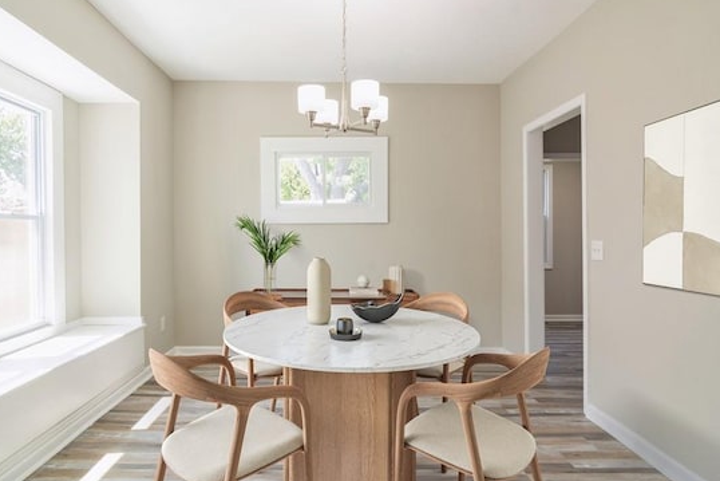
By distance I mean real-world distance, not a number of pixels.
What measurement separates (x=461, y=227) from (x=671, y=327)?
2165mm

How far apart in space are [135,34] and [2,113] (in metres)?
1.02

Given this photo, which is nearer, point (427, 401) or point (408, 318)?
point (408, 318)

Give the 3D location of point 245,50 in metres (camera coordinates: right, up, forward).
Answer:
(-0.90, 1.49, 3.25)

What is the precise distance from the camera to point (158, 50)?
3228 millimetres

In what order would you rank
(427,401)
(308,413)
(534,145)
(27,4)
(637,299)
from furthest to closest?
(534,145) → (427,401) → (637,299) → (27,4) → (308,413)

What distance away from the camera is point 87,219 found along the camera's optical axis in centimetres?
323

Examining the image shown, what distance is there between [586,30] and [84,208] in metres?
3.82

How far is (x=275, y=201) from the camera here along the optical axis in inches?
158

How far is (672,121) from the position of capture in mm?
2108

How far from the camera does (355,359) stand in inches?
55.7

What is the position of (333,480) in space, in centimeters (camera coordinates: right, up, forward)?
(-11, -96, 170)

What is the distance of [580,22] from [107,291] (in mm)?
3943

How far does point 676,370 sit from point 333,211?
2.79m

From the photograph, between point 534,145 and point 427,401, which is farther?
point 534,145

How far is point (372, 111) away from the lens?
7.58 ft

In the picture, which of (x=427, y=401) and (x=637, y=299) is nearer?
(x=637, y=299)

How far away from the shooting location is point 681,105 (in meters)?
2.06

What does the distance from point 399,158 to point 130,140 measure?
92.5 inches

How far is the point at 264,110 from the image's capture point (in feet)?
13.1

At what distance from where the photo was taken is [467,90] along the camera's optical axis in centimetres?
414

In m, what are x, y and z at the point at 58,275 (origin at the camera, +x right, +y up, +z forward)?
(-2.20, -0.25, 2.99)

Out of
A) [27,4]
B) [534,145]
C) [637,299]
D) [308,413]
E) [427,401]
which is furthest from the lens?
[534,145]
